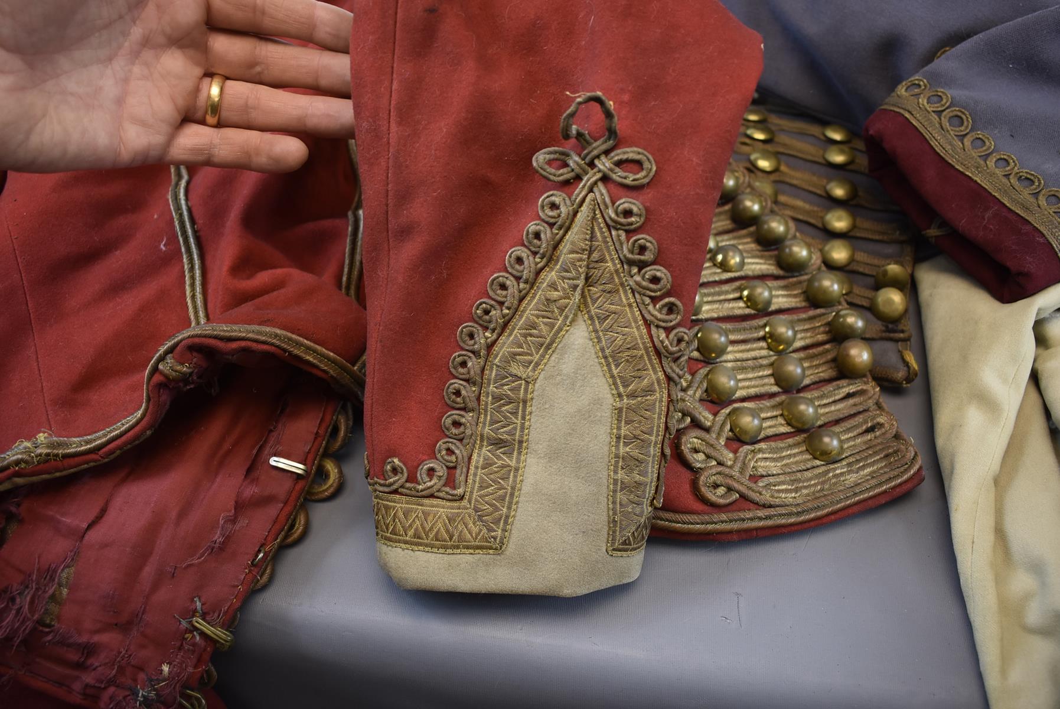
Can you estimate how long the gold embroidery chevron is in m? No need to be exact. Leave out the unit.
=> 0.14
Please tell me how long the looped gold cord at (527, 275) is. Give it in m. No need to be exact. Leave out the unit.
=> 0.17
What's the range from the camera to the cream suede panel at (546, 496) in m? No need to be exact. Leave out the unit.
=> 0.39
